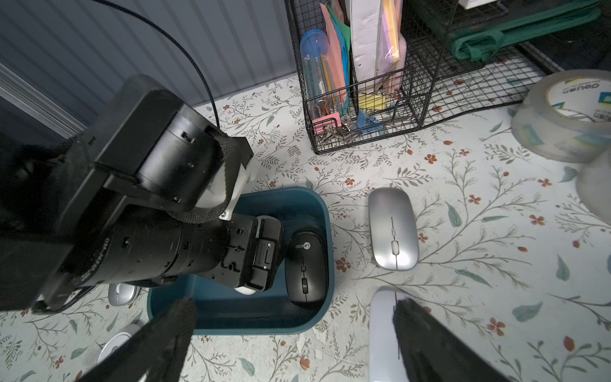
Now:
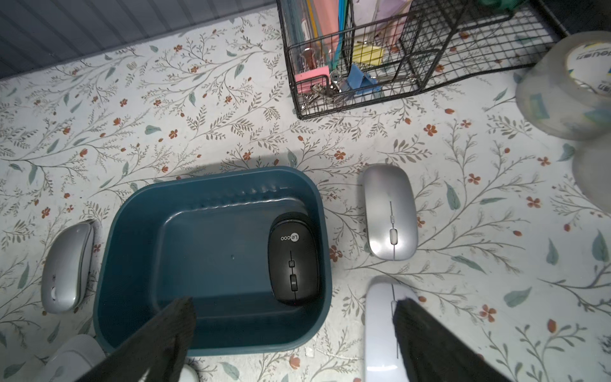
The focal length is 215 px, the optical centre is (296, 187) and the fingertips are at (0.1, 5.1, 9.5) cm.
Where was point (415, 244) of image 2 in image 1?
[416, 255]
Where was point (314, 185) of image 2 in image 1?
[324, 203]
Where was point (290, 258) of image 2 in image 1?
[302, 264]
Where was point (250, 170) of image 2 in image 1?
[272, 190]
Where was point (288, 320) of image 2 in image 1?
[299, 319]
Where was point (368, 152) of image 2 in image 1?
[374, 178]
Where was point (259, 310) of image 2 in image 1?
[275, 310]
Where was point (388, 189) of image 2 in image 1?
[389, 207]
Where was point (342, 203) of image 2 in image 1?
[351, 221]
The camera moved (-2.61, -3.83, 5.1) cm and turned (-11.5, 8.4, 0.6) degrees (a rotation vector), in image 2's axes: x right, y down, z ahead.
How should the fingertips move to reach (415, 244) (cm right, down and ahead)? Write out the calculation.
Match in image 1: (416, 255)
Lens distortion: small
Corrected for the turn = (416, 255) rotated by (11.5, -8.4, -0.6) degrees = (374, 206)
Parallax in x = 374 − 415 = -41 px
Pixels from centre = 374 − 296 = 78 px
Depth = (focal length × move right − pixels from centre × move ahead) ÷ parallax = (215 × (-2.61) − 78 × 5.1) ÷ (-41) = (-561.15 − 397.8) ÷ (-41) = -958.95 ÷ (-41) = 23.4 cm
Right of the camera ≈ 13.0 cm
Down from the camera ≈ 5.8 cm
Offset = (right, down, depth) − fingertips = (13.0, 5.8, 23.4) − (0.1, 5.1, 9.5) = (12.9, 0.7, 13.9) cm
Would closing now pinch that exact spot? no
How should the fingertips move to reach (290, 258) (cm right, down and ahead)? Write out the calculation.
Match in image 1: (302, 264)
Lens distortion: small
Corrected for the turn = (302, 264) rotated by (11.5, -8.4, -0.6) degrees = (271, 218)
Parallax in y = 218 − 258 = -40 px
Pixels from centre = 218 − 187 = 31 px
Depth = (focal length × move down − pixels from centre × move ahead) ÷ parallax = (215 × (-3.83) − 31 × 5.1) ÷ (-40) = (-823.45 − 158.1) ÷ (-40) = -981.55 ÷ (-40) = 24.5 cm
Right of the camera ≈ -0.7 cm
Down from the camera ≈ 7.7 cm
Offset = (right, down, depth) − fingertips = (-0.7, 7.7, 24.5) − (0.1, 5.1, 9.5) = (-0.8, 2.6, 15.0) cm
Would closing now pinch that exact spot? no
